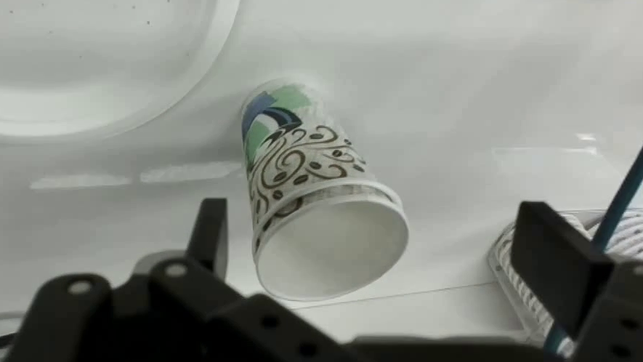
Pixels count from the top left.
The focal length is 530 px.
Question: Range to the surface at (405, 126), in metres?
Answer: 0.42 metres.

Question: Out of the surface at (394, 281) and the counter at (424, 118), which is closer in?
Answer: The counter at (424, 118).

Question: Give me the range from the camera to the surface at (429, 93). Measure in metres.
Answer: 0.40 metres.

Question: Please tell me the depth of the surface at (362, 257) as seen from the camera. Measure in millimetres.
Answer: 300 millimetres.

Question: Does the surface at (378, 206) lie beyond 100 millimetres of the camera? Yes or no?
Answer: Yes.

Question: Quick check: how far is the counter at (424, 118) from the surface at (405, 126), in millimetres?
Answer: 15 millimetres.

